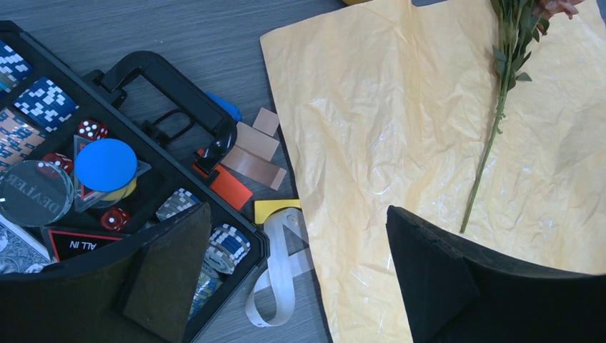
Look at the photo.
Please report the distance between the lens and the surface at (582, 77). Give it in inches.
Approximately 17.5 in.
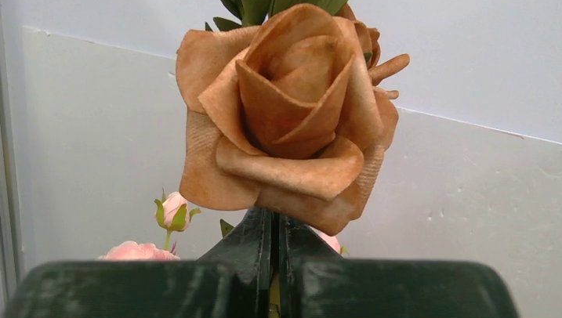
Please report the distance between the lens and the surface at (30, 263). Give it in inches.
Approximately 28.2 in.
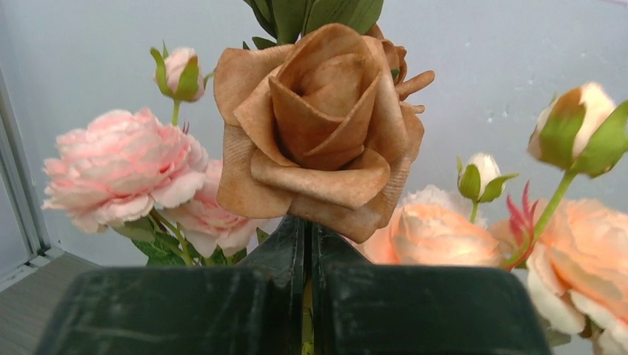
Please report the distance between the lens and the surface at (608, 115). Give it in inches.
Approximately 4.0 in.
